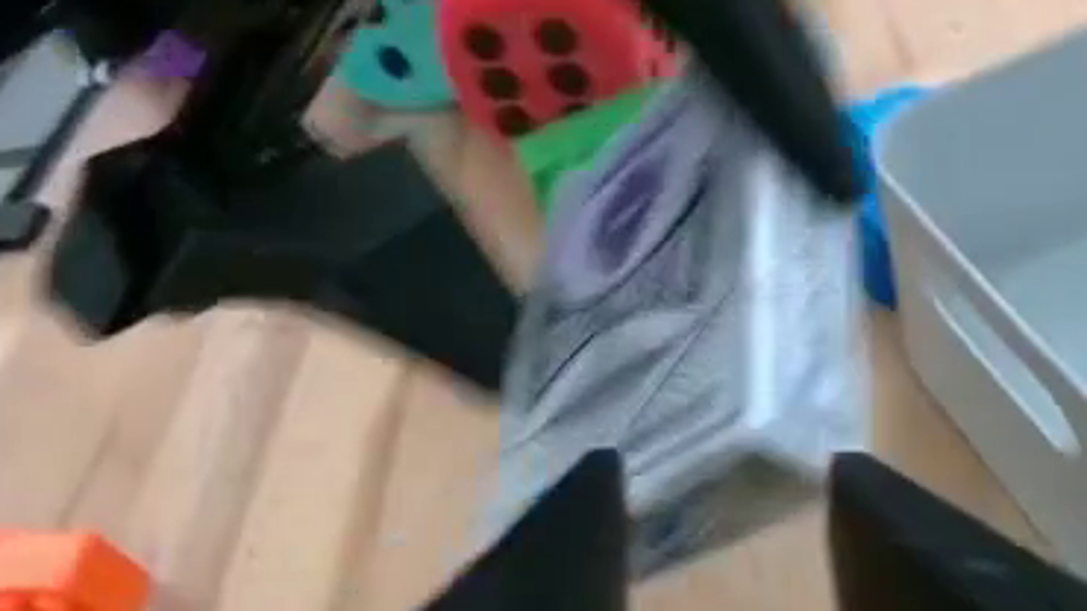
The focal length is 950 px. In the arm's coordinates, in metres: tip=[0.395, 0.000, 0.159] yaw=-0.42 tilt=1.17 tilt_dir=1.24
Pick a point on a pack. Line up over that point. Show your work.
Pack: pixel (683, 351)
Going straight down, the gripper lands at: (745, 512)
Offset right in the image ≈ -0.006 m
Offset up in the image ≈ 0.023 m
Image right, in the arm's axes = (cos(yaw), sin(yaw)) = (cos(-0.42), sin(-0.42)) = (0.913, -0.408)
Image up, in the arm's axes = (-sin(yaw), cos(yaw)) = (0.408, 0.913)
Move = offset right * image right + offset up * image up = -0.006 * (0.913, -0.408) + 0.023 * (0.408, 0.913) = (0.004, 0.023) m
Goal = tip + move = (0.395, 0.000) + (0.004, 0.023) = (0.399, 0.023) m
Length of the move = sqrt(0.004^2 + 0.023^2) = 0.023 m
Already lined up (within 0.02 m)? 0.023 >= 0.02, so no
